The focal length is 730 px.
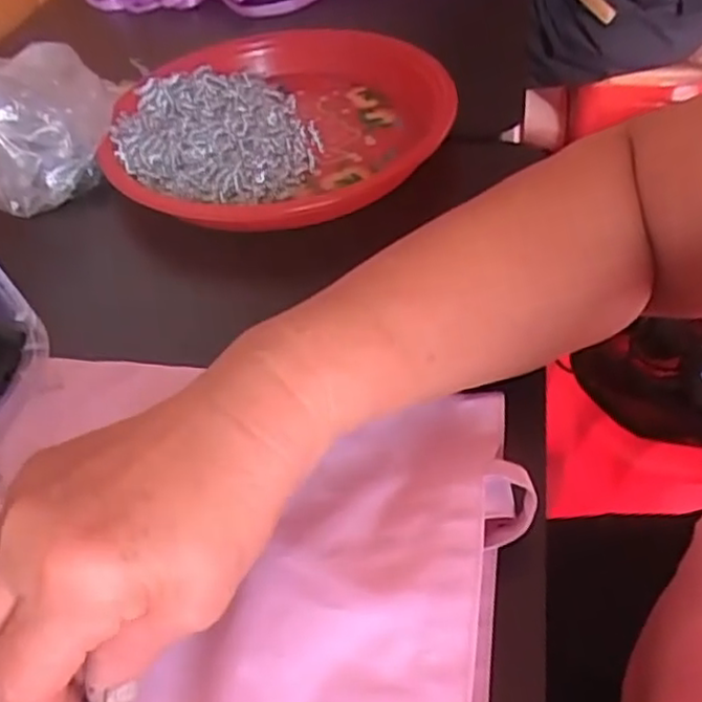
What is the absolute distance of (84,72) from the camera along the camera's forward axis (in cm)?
51.0

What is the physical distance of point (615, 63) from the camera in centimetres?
113.5

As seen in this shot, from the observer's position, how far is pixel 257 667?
0.799 feet

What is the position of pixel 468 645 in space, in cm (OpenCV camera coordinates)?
(3.8, 9.5, 23.4)

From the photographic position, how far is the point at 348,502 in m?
0.291

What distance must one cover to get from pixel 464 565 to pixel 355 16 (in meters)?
0.701

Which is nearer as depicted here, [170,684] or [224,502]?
[224,502]

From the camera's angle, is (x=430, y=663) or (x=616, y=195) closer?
(x=430, y=663)

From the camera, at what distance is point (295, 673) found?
0.240 meters

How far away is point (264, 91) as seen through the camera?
55.3 centimetres

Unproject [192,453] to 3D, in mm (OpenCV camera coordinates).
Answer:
(-49, 32, 227)

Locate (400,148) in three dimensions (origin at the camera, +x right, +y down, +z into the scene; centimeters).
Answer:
(3.3, -13.5, 49.0)

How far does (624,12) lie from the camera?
1.090m

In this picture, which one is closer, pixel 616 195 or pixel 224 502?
pixel 224 502

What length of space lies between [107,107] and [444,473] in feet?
1.205

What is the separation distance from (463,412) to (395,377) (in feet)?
0.233

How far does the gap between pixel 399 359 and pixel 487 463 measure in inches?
2.44

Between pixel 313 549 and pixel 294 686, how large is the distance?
5.0 cm

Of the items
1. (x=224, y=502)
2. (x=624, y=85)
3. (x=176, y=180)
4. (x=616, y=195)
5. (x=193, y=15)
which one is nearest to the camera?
(x=224, y=502)

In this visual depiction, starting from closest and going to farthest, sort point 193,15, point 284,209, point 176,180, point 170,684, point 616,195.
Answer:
point 170,684, point 616,195, point 284,209, point 176,180, point 193,15

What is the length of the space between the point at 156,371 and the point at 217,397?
137 millimetres

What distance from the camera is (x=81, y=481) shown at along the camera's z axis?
217 mm

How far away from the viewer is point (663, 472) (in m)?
0.645
